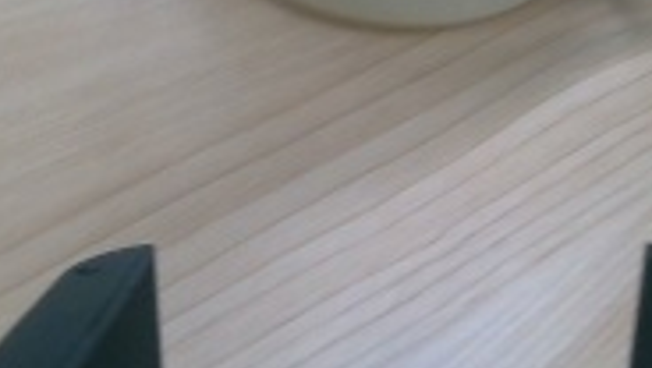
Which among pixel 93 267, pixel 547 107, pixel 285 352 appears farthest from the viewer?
pixel 547 107

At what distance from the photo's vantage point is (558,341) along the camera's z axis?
0.179 metres

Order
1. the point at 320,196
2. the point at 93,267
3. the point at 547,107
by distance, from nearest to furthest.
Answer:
1. the point at 93,267
2. the point at 320,196
3. the point at 547,107

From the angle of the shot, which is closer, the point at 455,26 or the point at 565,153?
the point at 565,153

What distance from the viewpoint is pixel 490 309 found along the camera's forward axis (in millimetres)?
183

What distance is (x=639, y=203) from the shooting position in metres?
0.207

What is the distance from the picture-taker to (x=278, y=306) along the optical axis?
179 millimetres

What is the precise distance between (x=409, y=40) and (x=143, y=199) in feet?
0.315

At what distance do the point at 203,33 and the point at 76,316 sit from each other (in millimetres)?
163

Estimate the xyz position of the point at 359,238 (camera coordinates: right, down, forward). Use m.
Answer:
(0.008, 0.014, 0.193)

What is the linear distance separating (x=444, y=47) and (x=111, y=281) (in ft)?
0.553

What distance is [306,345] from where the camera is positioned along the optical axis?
17.3 centimetres

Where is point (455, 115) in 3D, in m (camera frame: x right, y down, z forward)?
(0.037, -0.019, 0.221)

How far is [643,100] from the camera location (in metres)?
0.230

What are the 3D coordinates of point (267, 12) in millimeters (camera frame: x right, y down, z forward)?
(-18, -52, 241)

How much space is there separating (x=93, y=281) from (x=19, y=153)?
0.123 m

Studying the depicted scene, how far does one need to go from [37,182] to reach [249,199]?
0.178 ft

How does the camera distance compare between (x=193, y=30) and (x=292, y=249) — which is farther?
(x=193, y=30)

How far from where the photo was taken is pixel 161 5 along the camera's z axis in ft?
0.787

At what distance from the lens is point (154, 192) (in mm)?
196

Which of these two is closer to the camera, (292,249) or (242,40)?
(292,249)

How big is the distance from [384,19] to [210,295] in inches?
4.15

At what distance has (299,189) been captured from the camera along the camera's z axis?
0.201m
